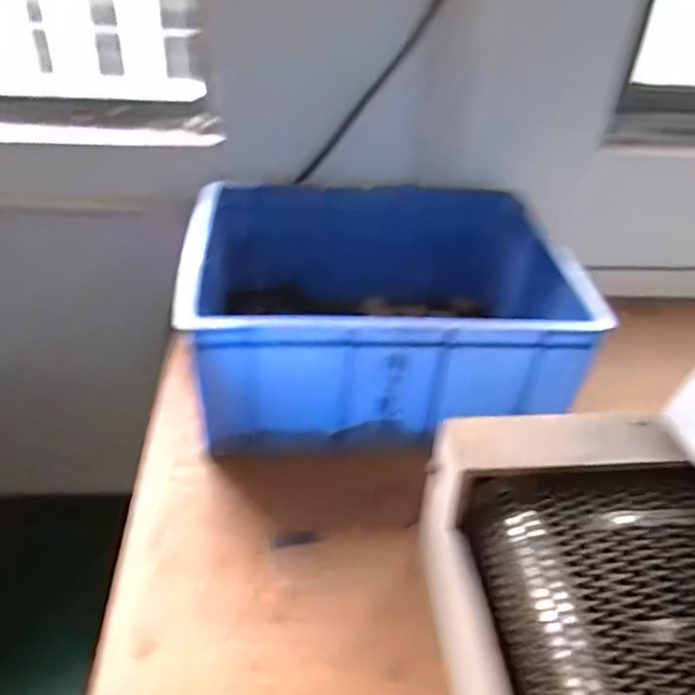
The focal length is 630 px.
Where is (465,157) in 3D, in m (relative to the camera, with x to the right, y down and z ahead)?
(0.200, -0.323, 1.066)

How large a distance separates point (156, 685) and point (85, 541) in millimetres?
871

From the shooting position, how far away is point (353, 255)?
3.741ft

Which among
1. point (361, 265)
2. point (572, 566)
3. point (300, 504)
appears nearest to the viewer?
point (572, 566)

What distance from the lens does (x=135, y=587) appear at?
0.71 meters

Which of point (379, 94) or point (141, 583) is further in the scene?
point (379, 94)

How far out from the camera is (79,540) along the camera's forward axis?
1.40 metres

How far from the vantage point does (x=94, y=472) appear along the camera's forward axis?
1495 mm

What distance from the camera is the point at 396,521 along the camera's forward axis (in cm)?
80.1

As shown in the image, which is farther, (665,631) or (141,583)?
(141,583)

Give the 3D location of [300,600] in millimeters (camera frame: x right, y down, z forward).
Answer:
(-54, 290, 722)

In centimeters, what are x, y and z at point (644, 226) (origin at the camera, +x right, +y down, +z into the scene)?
(71.6, -29.2, 151.6)

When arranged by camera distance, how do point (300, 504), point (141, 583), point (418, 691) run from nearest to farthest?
1. point (418, 691)
2. point (141, 583)
3. point (300, 504)

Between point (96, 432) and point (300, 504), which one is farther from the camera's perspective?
point (96, 432)

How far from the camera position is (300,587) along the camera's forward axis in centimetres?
73.4

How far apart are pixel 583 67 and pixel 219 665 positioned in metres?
0.97

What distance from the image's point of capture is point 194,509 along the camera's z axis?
31.26 inches

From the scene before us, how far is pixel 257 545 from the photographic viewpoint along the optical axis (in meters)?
0.77

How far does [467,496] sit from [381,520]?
0.21 metres

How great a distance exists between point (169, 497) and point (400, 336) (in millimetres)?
360

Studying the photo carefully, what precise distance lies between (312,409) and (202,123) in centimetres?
54.4

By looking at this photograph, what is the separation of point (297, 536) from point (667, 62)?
135.2cm

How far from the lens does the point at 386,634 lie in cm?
69.5
